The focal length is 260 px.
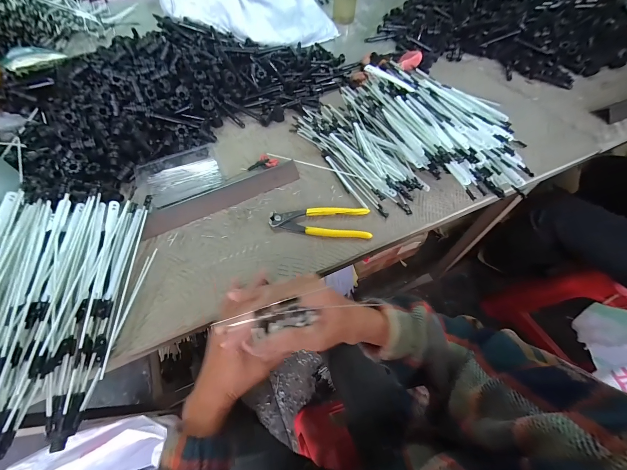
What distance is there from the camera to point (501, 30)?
2.405 ft

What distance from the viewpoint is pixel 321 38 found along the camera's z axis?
0.776 metres

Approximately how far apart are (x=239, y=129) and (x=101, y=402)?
1.142 metres

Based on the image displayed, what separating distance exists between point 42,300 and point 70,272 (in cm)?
4.2

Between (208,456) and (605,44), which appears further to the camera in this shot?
(605,44)

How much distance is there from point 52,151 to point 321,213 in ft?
1.750

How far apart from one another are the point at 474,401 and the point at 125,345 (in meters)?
0.412

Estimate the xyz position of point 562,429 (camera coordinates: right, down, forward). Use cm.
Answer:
(17.4, 13.5, 18.4)

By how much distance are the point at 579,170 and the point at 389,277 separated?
0.846 m

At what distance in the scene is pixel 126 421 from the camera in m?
0.550

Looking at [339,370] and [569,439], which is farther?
[339,370]

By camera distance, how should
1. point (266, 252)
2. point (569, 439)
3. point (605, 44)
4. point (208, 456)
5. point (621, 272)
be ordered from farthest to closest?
1. point (605, 44)
2. point (621, 272)
3. point (266, 252)
4. point (208, 456)
5. point (569, 439)

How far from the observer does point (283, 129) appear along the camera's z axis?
0.581 metres

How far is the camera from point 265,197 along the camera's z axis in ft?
1.547

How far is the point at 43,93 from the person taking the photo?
590 mm

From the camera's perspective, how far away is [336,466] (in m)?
0.507

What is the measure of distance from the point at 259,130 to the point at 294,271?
13.78 inches

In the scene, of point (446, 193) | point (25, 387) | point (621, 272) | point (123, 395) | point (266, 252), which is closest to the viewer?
point (25, 387)

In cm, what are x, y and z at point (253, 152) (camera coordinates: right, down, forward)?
(-12.3, -17.1, 54.2)

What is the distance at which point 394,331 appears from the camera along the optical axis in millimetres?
280

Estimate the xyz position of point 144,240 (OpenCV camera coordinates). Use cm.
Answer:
(-27.3, 0.9, 42.7)

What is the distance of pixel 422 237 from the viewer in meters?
1.150

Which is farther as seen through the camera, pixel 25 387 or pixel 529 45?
pixel 529 45
